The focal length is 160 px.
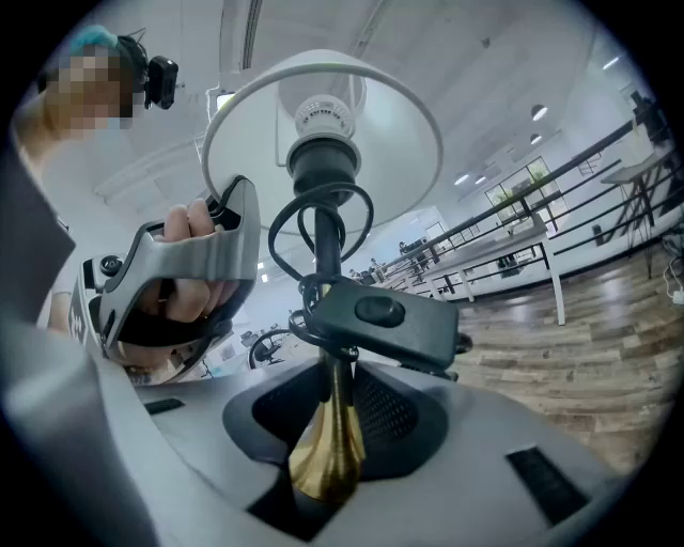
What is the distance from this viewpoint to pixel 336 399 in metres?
0.09

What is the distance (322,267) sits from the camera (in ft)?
0.36
